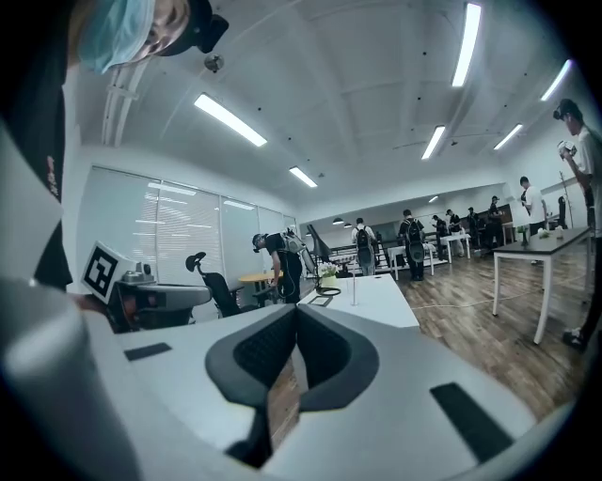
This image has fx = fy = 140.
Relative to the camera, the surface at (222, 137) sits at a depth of 2.39 m.
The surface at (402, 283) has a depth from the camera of 2.84 m.
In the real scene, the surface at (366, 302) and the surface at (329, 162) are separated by 4.40 m, point to point.
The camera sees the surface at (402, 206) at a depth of 4.66 m.
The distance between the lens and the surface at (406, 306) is 0.52 m.
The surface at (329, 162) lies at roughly 4.09 m from the camera.
